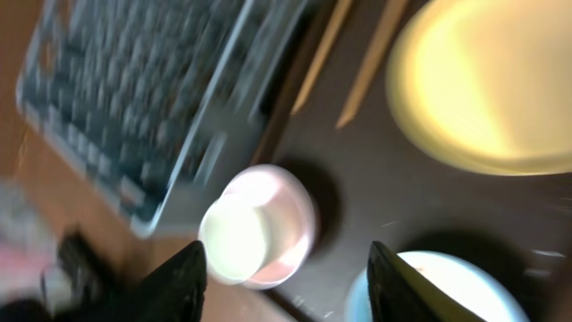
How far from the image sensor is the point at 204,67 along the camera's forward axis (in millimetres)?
425

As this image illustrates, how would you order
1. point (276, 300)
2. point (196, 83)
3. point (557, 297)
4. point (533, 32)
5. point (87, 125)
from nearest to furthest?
point (557, 297) < point (533, 32) < point (276, 300) < point (196, 83) < point (87, 125)

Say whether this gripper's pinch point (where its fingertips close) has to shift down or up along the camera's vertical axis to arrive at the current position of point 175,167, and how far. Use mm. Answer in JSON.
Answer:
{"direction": "up", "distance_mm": 27}

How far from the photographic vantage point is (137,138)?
1.557 feet

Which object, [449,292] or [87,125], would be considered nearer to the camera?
[449,292]

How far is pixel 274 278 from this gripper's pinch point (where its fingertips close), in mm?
210

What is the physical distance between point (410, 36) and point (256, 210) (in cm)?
22.1

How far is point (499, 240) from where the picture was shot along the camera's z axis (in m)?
0.24

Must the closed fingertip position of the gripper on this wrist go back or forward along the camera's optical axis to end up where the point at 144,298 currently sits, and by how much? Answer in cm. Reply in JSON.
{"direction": "back", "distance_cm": 3.5}

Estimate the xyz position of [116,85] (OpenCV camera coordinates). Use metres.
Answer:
(-0.305, -0.136, 0.527)

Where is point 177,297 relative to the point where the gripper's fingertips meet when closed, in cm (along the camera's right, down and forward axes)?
(-2.6, 0.0, -2.2)

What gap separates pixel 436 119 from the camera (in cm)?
27.1

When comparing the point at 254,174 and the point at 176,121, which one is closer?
the point at 254,174

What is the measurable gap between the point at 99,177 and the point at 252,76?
251 mm

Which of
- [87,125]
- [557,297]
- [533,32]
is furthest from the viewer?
[87,125]

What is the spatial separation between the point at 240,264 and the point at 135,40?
0.46 m

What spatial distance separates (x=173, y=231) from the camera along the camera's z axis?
33.0 cm

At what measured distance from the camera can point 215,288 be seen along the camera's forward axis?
0.38m

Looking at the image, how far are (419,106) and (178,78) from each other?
34.9 cm

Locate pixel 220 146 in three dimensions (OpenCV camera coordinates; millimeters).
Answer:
(-72, -15, 330)

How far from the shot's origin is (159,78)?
47.0cm

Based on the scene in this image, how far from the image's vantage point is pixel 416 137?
0.912ft

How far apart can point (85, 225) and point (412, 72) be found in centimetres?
61.1

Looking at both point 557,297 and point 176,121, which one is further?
point 176,121

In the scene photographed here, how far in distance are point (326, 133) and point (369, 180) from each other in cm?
7.0

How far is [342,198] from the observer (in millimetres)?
307

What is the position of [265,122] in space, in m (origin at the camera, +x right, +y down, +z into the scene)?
(-0.022, -0.047, 0.364)
